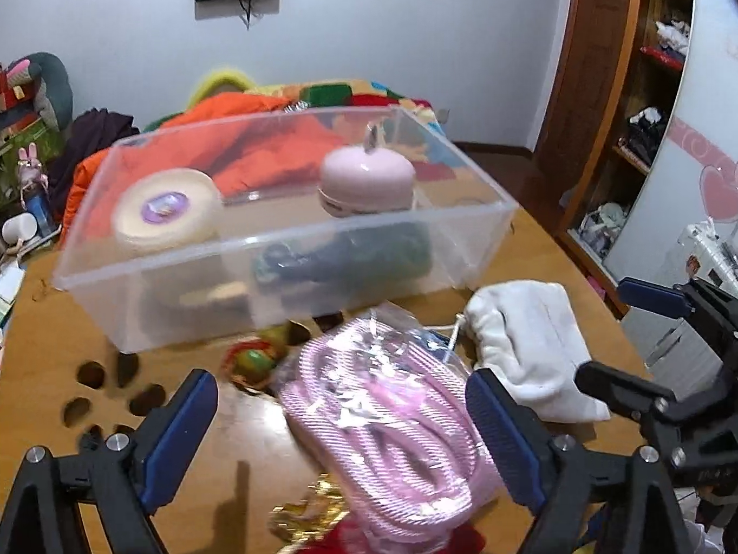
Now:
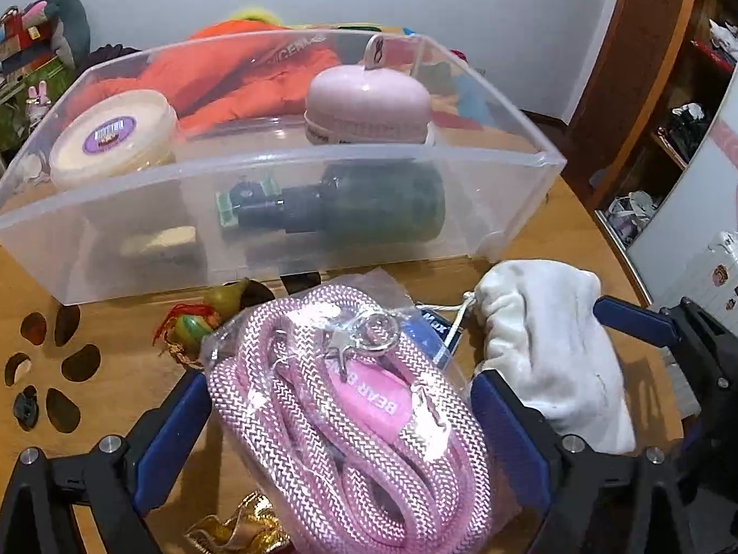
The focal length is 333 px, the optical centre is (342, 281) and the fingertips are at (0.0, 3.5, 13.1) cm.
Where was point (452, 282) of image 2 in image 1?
[444, 307]
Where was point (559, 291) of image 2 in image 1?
[530, 304]
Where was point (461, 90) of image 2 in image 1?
[429, 141]
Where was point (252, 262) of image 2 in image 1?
[287, 307]
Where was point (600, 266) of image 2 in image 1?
[567, 280]
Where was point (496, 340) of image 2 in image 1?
[487, 347]
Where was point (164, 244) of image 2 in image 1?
[218, 297]
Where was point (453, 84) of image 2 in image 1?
[421, 137]
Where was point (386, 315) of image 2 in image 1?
[400, 337]
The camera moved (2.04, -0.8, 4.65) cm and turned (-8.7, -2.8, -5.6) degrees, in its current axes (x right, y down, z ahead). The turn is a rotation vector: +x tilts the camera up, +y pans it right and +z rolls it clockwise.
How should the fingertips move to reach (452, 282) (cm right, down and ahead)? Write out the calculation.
Match in image 1: (444, 307)
Lens distortion: too large to triangulate
Depth ≈ 17.0 cm
Right of the camera ≈ 5.8 cm
Down from the camera ≈ 0.0 cm
From the fingertips = (right, down, depth) − fingertips = (5.8, 0.0, 17.0) − (0.0, 3.5, 13.1) = (5.8, -3.5, 3.9) cm
Would the fingertips close on that exact spot? no
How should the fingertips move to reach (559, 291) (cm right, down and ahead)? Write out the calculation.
Match in image 1: (530, 304)
Lens distortion: too large to triangulate
Depth ≈ 13.5 cm
Right of the camera ≈ 10.4 cm
Down from the camera ≈ 0.5 cm
From the fingertips = (right, down, depth) − fingertips = (10.4, 0.5, 13.5) − (0.0, 3.5, 13.1) = (10.4, -3.0, 0.4) cm
Would the fingertips close on that exact spot? no
